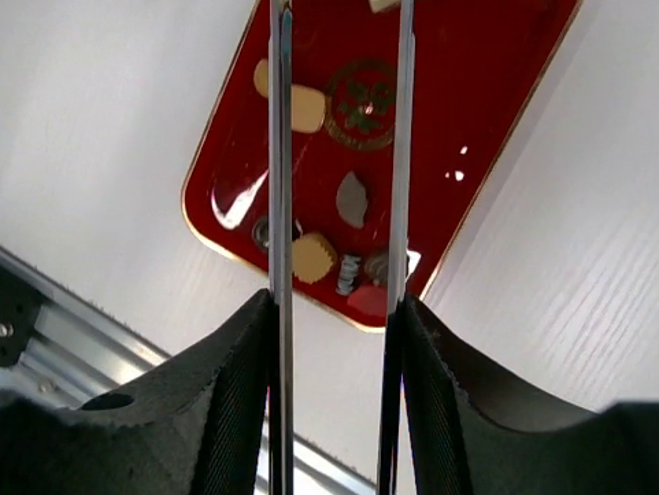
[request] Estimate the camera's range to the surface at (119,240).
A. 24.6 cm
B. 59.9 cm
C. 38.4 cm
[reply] C
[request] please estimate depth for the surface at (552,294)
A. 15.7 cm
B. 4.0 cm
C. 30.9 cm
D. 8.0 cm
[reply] C
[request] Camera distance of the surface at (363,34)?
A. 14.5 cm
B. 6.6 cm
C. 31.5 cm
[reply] C
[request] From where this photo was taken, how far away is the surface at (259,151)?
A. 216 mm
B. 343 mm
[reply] B
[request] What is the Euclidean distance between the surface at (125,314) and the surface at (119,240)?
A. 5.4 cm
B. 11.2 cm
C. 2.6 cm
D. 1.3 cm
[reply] A
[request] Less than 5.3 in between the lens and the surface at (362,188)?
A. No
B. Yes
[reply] A
